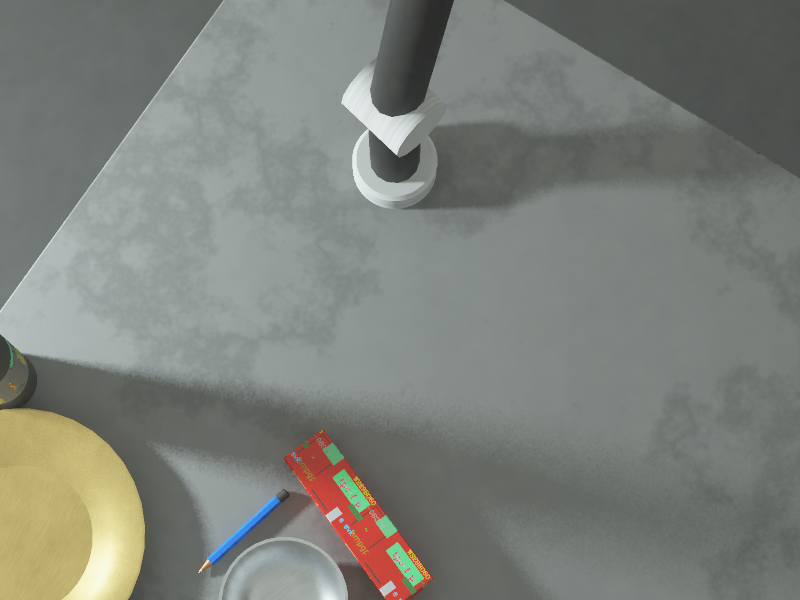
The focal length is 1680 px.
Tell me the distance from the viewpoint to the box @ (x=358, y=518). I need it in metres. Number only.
1.58

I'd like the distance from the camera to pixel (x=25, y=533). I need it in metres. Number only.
1.61

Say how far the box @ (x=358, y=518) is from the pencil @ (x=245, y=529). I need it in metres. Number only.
0.11

